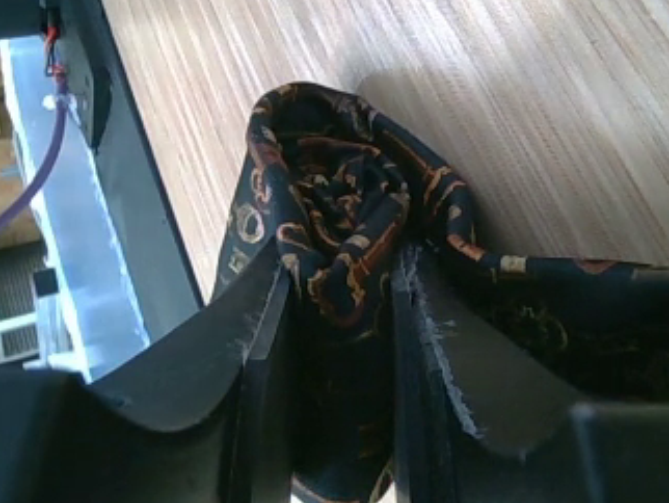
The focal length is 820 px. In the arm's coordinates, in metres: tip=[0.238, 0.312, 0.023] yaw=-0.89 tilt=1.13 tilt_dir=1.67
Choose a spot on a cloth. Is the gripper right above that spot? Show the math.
Cloth: at (339, 190)
Going straight down, the gripper lands at: (422, 238)
Gap right in the picture ≈ -0.001 m
Gap up in the picture ≈ 0.013 m
Picture right, in the arm's axes = (cos(yaw), sin(yaw)) = (cos(-0.89), sin(-0.89)) = (0.629, -0.777)
Picture up, in the arm's axes = (-sin(yaw), cos(yaw)) = (0.777, 0.629)
Move = gap right × picture right + gap up × picture up = -0.001 × (0.629, -0.777) + 0.013 × (0.777, 0.629) = (0.009, 0.009) m
Goal = tip + move = (0.238, 0.312) + (0.009, 0.009) = (0.247, 0.321) m
Length of the move = √(0.009² + 0.009²) = 0.013 m
Lined up (within 0.02 m)? 0.013 < 0.02, so yes
